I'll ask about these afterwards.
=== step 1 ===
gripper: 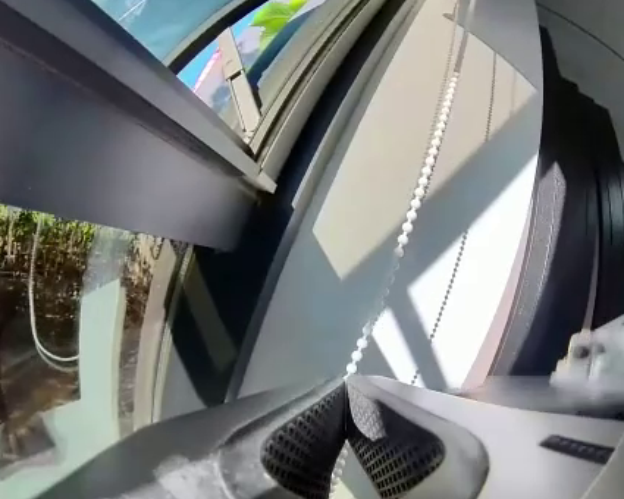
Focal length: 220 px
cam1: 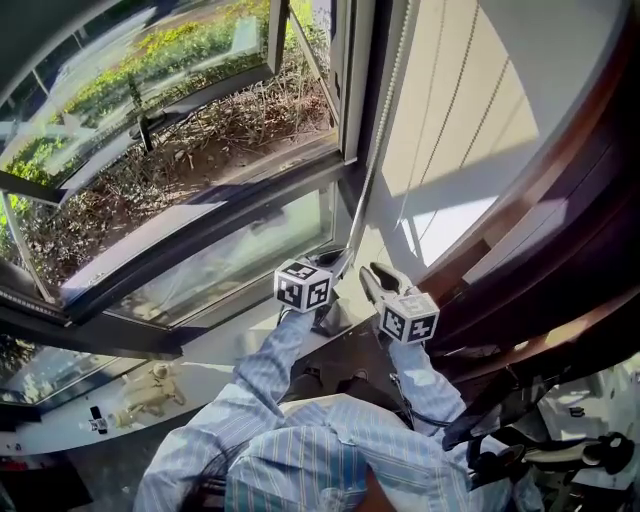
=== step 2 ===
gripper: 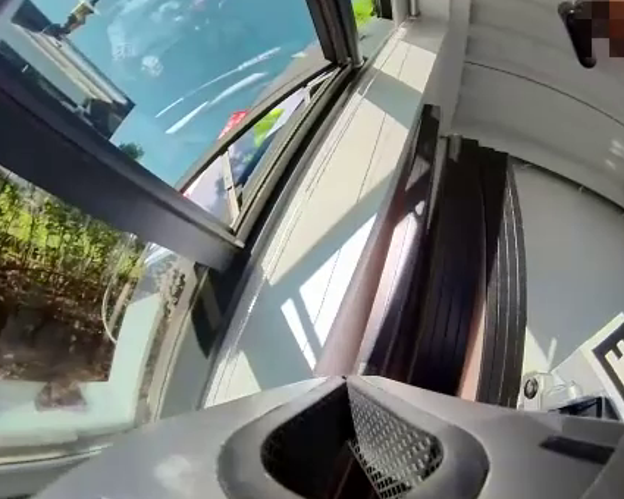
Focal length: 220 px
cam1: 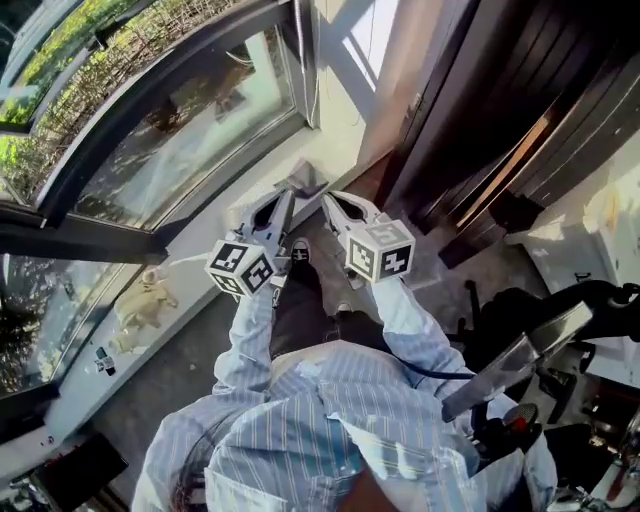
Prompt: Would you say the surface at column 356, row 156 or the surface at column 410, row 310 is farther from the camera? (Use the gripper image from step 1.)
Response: the surface at column 356, row 156

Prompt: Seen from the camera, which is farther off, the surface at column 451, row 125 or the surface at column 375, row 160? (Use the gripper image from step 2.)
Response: the surface at column 451, row 125

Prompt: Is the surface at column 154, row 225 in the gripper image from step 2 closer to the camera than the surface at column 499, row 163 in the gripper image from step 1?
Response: no

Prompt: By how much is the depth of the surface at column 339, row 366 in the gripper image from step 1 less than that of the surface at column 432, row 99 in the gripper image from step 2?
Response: 48.3 cm

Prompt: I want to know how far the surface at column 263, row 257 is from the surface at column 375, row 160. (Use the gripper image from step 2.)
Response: 38.8 cm

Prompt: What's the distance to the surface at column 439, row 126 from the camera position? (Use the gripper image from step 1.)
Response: 23.2 cm

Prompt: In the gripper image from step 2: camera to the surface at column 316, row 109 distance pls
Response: 63.0 cm

